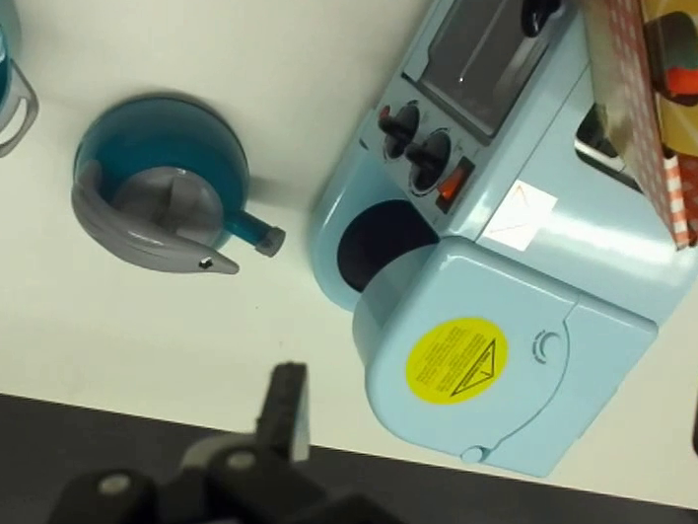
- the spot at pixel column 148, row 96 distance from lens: 0.516m.
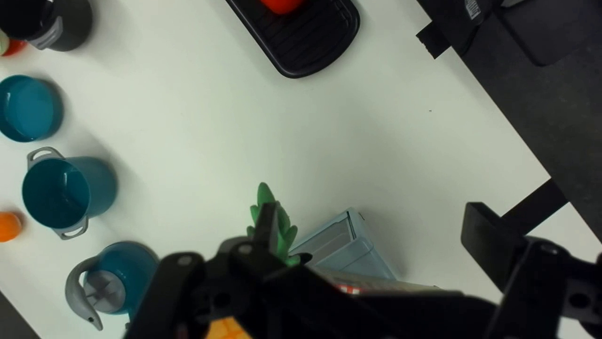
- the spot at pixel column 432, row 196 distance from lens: 0.581m.
